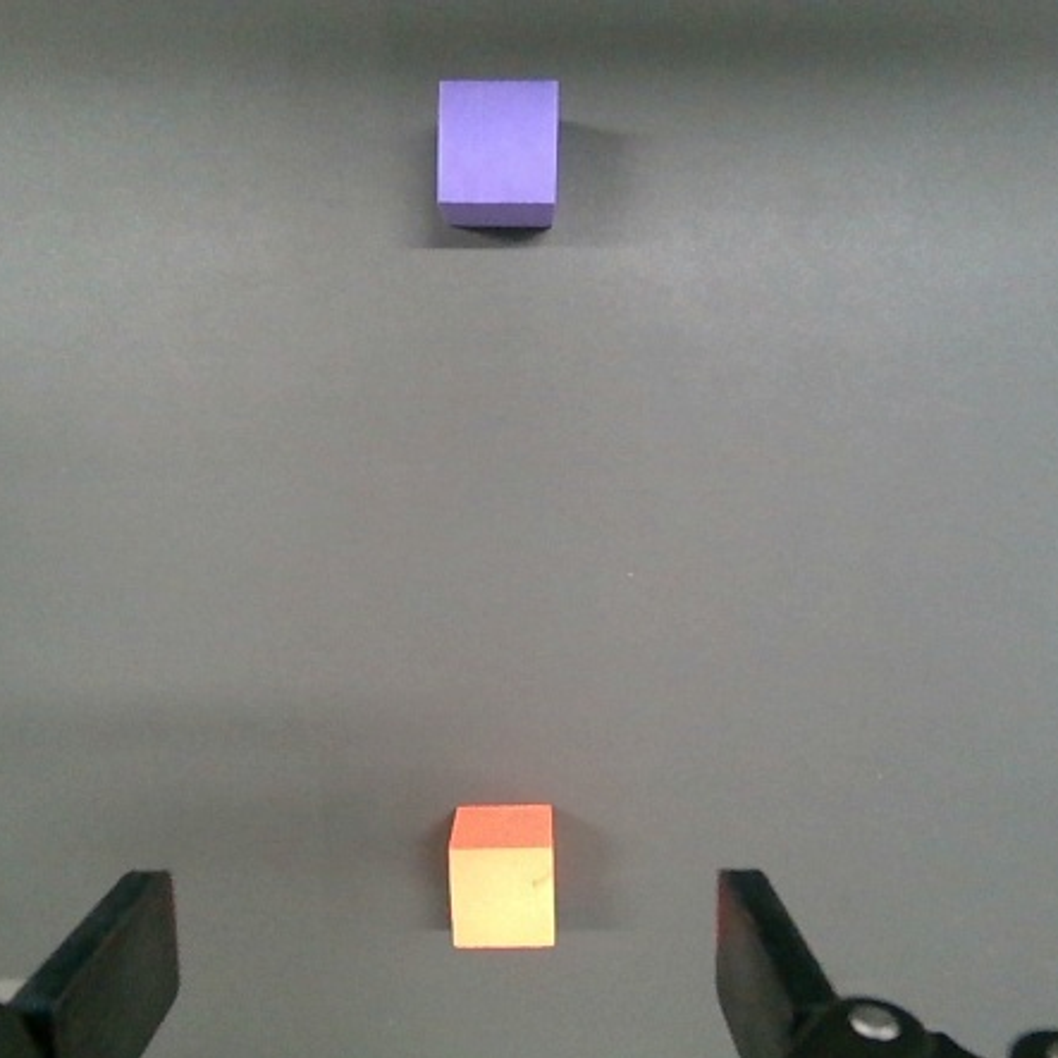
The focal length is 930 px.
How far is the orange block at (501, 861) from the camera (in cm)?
54.1
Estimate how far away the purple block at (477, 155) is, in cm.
48.0
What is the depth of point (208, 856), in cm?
60.3
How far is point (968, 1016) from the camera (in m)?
0.596
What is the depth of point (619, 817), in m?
0.585
